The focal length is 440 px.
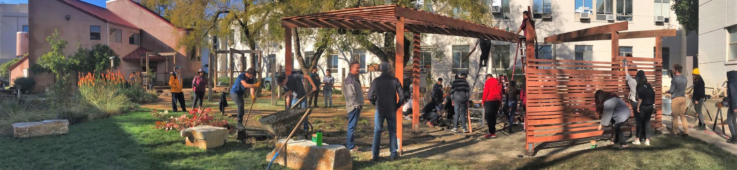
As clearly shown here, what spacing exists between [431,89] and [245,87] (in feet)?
46.8

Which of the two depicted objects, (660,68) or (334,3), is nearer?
(660,68)

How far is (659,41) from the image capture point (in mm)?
9172

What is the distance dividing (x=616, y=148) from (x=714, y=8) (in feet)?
37.9

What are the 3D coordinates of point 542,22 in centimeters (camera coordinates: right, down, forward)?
(965, -345, 2420)

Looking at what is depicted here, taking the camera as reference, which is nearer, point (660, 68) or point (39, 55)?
point (660, 68)

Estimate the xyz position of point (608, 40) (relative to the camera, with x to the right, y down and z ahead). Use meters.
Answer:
(13.56, -2.48, 24.67)

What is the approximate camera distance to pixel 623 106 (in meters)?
7.32

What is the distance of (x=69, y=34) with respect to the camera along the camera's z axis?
28.3 metres

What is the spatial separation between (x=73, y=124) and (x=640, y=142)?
1133 cm

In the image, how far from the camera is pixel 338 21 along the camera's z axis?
28.1 ft

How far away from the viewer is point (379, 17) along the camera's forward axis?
24.7 feet

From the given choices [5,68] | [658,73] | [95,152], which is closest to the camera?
[95,152]

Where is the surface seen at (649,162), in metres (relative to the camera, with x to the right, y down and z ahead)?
(4.02, 1.11, 6.25)

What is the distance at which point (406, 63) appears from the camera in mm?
18016

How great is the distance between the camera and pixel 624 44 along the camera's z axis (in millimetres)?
24375

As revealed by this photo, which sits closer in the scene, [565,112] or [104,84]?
[565,112]

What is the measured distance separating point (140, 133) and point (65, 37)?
25.6m

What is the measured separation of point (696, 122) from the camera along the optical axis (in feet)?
36.3

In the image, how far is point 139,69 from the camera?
101 ft

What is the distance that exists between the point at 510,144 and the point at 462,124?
5.21 feet

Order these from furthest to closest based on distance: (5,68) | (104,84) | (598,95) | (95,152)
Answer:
(5,68)
(104,84)
(598,95)
(95,152)

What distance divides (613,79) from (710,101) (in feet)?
24.5
